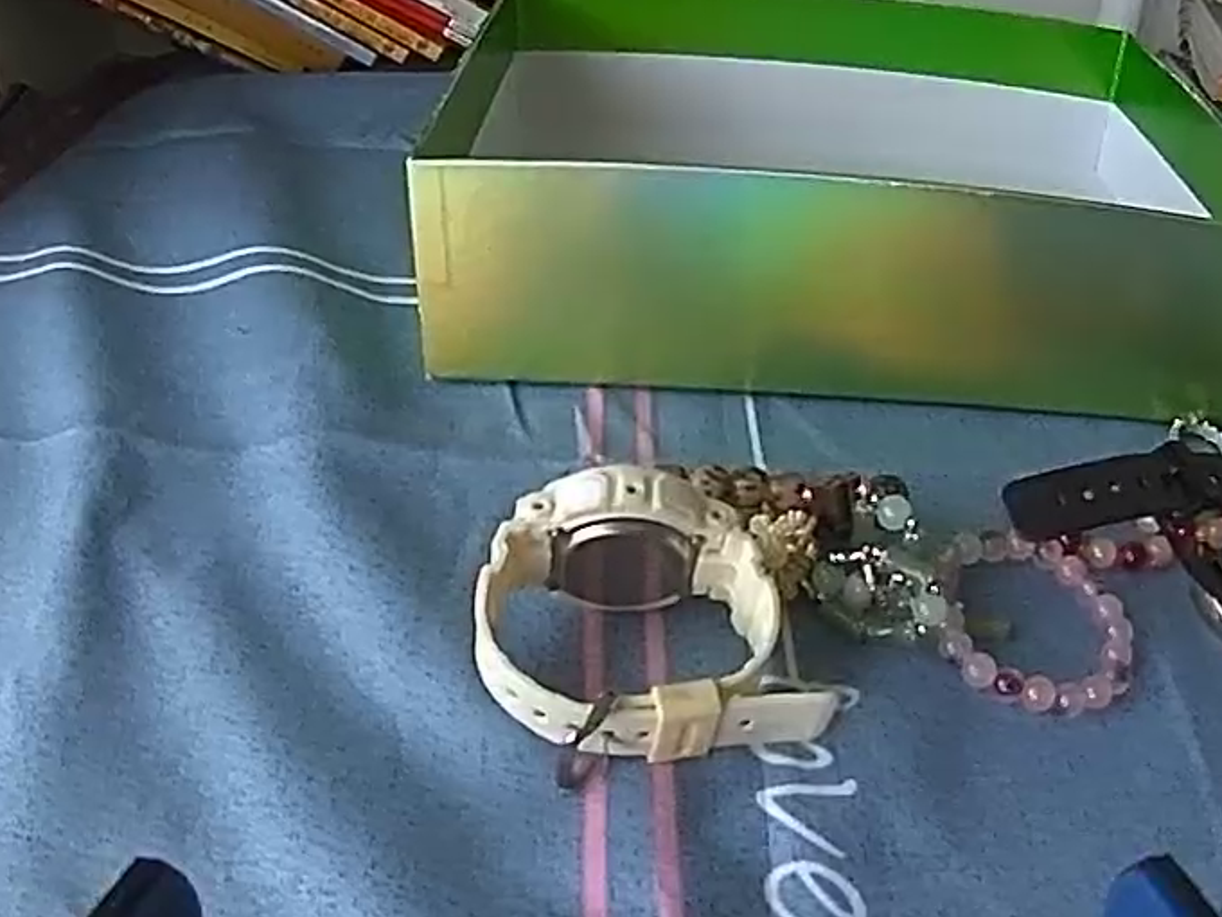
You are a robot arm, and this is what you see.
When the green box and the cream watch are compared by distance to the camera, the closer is the cream watch.
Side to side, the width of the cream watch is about 6 centimeters.
